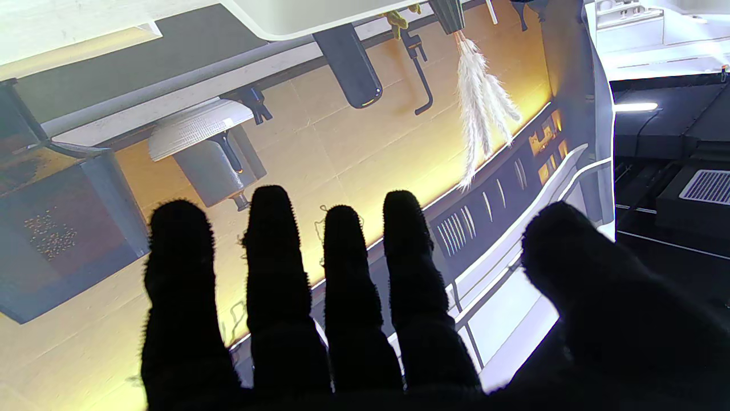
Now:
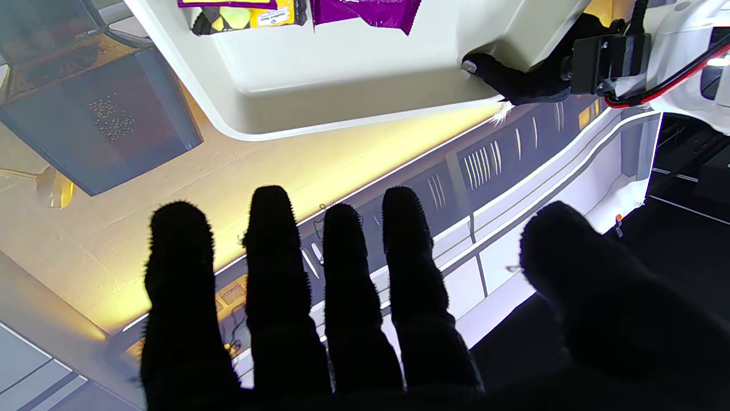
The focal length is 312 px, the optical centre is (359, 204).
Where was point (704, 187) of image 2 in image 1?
[663, 218]
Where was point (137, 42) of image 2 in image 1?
[83, 152]
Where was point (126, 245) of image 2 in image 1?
[63, 373]
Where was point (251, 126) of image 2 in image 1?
hidden
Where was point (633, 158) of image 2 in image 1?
[596, 205]
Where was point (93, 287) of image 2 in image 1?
out of view
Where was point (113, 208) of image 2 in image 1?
[47, 334]
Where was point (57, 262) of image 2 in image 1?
out of view
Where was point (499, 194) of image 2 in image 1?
[478, 258]
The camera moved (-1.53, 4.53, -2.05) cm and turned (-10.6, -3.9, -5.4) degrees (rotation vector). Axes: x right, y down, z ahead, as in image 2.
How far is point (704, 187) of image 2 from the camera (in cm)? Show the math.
Match in image 1: (663, 218)
Lens distortion: too large to triangulate
Estimated depth ≈ 274.5 cm
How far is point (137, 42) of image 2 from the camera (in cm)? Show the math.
Match in image 1: (83, 152)
Lens distortion: small
Without the rotation = (83, 152) rotated by (10.6, 3.9, 5.4) degrees = (114, 70)
Parallax in y = 70 - 42 = 28 px
Pixels from centre = 70 - 204 = -134 px
Depth = (focal length * move down - pixels from centre * move ahead) / parallax = (312 * 4.53 - (-134) * (-2.05)) / 28 = (1413.36 - 274.7) / 28 = 1138.66 / 28 = 40.7 cm
